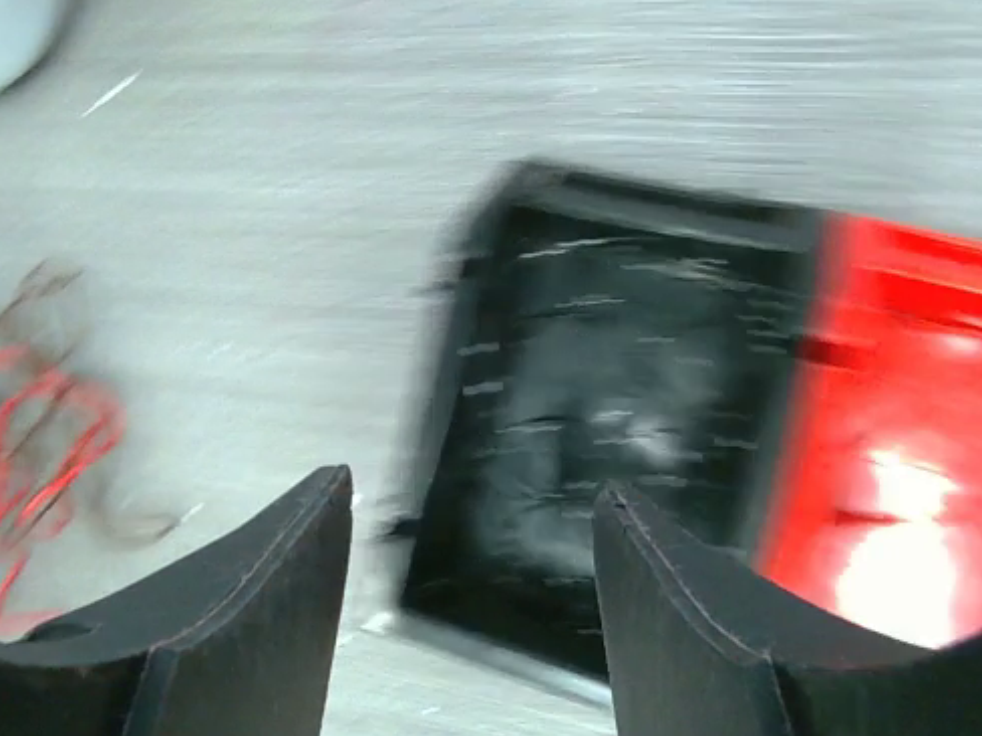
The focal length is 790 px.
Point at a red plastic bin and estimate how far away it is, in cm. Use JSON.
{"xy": [952, 477], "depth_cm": 28.4}
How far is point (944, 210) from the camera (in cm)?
29.3
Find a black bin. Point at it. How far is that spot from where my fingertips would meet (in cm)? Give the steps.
Where the fingertips would meet: pixel (469, 492), depth: about 14.9 cm
Black bin: pixel (626, 322), depth: about 30.9 cm
Ahead = object depth - fingertip depth = 30.9 - 14.9 = 16.0 cm
Right of the fingertips: about 5.9 cm
Down from the fingertips: about -4.7 cm
Distance = sqrt(ahead^2 + right^2 + down^2) = sqrt(16.0^2 + 5.9^2 + (-4.7)^2) = 17.7 cm
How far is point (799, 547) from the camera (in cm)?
27.8
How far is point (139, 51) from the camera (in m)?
0.382
